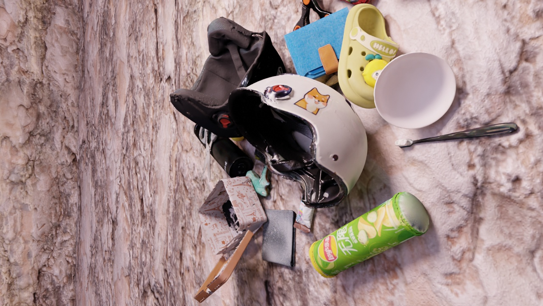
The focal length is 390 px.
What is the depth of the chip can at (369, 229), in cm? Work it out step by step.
Opposite edges: (312, 264), (424, 207)
Physical size parallel to the image plane ≈ 21.3 cm
Size in the image = √((424 − 312)² + (264 − 207)²) = 126 px
Distance from the camera = focal length × physical size ÷ size in the image = 390 × 21.3 ÷ 126 = 65.9 cm
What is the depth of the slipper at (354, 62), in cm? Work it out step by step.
Opposite edges: (374, 5), (357, 106)
Physical size parallel to the image plane ≈ 17.2 cm
Size in the image = √((374 − 357)² + (106 − 5)²) = 102 px
Distance from the camera = focal length × physical size ÷ size in the image = 390 × 17.2 ÷ 102 = 65.8 cm
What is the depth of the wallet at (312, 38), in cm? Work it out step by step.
Opposite edges: (284, 39), (349, 11)
Physical size parallel to the image plane ≈ 13.3 cm
Size in the image = √((349 − 284)² + (39 − 11)²) = 71 px
Distance from the camera = focal length × physical size ÷ size in the image = 390 × 13.3 ÷ 71 = 73.1 cm
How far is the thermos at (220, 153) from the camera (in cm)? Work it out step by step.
Opposite edges: (196, 124), (246, 174)
Physical size parallel to the image plane ≈ 19.1 cm
Size in the image = √((246 − 196)² + (174 − 124)²) = 71 px
Distance from the camera = focal length × physical size ÷ size in the image = 390 × 19.1 ÷ 71 = 104.9 cm
